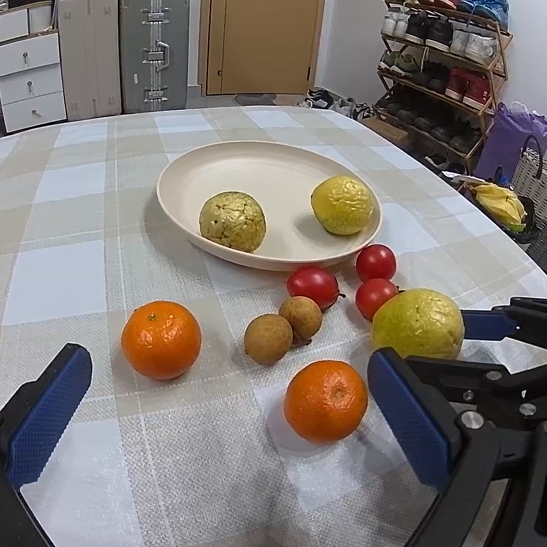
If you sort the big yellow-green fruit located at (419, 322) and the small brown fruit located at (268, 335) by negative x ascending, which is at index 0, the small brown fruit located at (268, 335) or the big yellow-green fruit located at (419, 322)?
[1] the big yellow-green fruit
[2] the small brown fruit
1
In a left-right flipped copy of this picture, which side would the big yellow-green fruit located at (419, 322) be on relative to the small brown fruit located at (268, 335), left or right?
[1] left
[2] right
1
